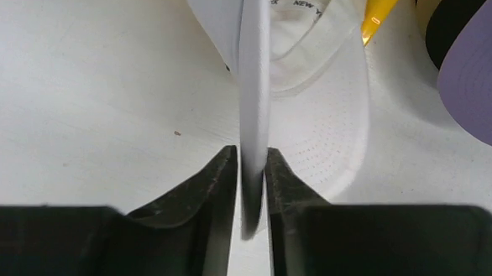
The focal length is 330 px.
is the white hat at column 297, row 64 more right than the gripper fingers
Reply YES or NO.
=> YES
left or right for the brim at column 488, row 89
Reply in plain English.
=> Right, judging by the image.
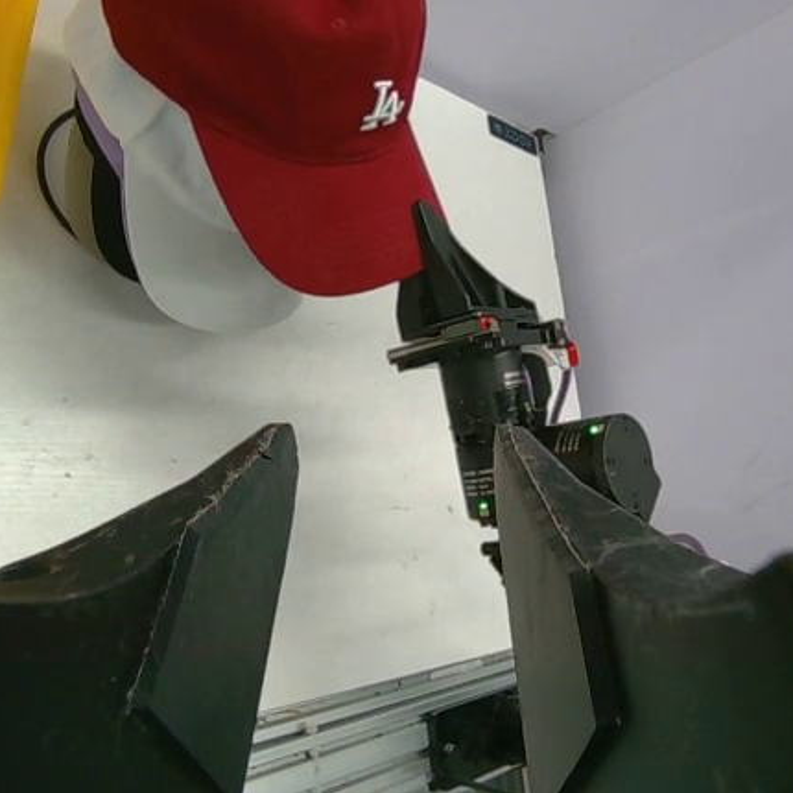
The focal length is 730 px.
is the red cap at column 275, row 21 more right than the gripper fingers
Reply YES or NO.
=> NO
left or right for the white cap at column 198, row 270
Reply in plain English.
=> Left, judging by the image.
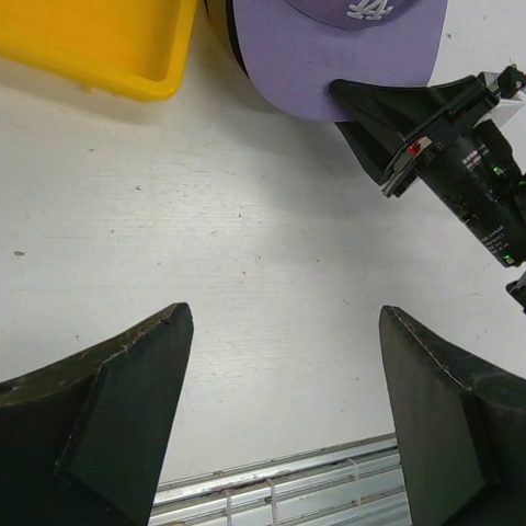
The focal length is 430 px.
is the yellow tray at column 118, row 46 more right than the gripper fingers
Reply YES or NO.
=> NO
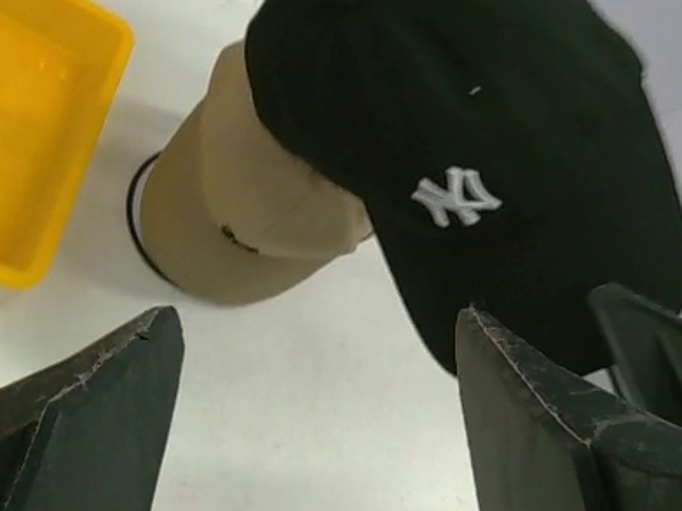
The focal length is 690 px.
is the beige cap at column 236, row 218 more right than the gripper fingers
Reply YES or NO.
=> NO
